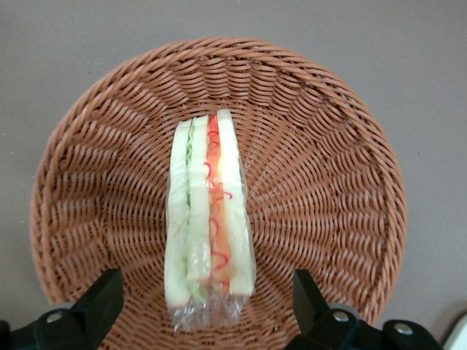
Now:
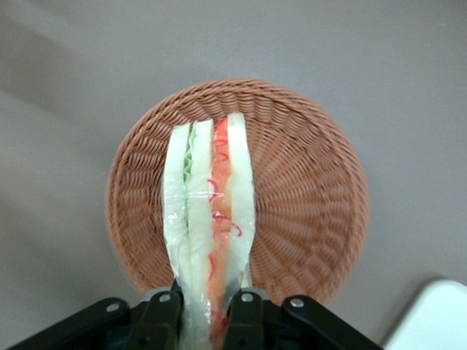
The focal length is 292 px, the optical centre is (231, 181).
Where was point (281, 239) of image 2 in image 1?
[284, 264]
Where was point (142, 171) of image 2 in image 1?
[89, 173]
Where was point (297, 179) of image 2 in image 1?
[306, 183]
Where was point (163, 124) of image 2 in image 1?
[120, 103]
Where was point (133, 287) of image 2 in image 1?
hidden
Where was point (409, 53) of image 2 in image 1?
[438, 25]
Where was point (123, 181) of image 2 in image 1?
[58, 187]
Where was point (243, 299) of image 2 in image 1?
on the gripper
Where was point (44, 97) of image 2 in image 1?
out of view
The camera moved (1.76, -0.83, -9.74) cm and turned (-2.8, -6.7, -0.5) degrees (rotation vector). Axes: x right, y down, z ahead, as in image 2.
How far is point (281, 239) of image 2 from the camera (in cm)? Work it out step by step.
Match in image 1: (284, 264)
Lens distortion: small
Corrected for the turn = (284, 264) rotated by (2.8, 6.7, 0.5) degrees = (319, 251)
Parallax in x = 319 - 281 = 38 px
Pixels from centre = 319 - 231 = 88 px
Depth = (focal length * move right - pixels from centre * move ahead) / parallax = (292 * 1.76 - 88 * (-9.74)) / 38 = (513.92 - (-857.12)) / 38 = 1371.04 / 38 = 36.1 cm
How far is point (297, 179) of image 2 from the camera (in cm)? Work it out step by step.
Match in image 1: (306, 183)
Lens distortion: small
Corrected for the turn = (306, 183) rotated by (2.8, 6.7, 0.5) degrees = (344, 169)
Parallax in x = 344 - 297 = 47 px
Pixels from centre = 344 - 231 = 113 px
Depth = (focal length * move right - pixels from centre * move ahead) / parallax = (292 * 1.76 - 113 * (-9.74)) / 47 = (513.92 - (-1100.62)) / 47 = 1614.54 / 47 = 34.4 cm
